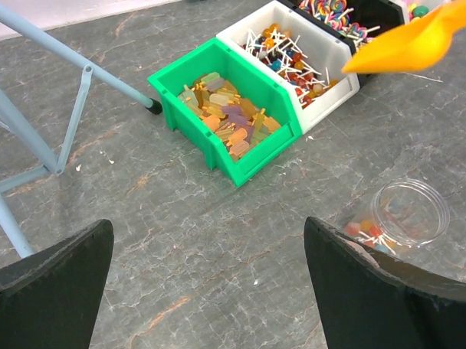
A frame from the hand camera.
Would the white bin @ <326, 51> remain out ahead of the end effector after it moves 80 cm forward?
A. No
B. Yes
A
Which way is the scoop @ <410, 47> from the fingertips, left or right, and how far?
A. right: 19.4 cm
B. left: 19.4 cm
A
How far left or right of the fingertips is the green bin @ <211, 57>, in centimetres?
Right: 0.5 cm.
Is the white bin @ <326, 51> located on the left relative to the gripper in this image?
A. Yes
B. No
B
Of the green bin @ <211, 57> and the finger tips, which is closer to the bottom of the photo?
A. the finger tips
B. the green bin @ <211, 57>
A
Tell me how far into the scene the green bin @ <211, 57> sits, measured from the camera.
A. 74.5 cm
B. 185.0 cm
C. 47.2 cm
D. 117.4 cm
C
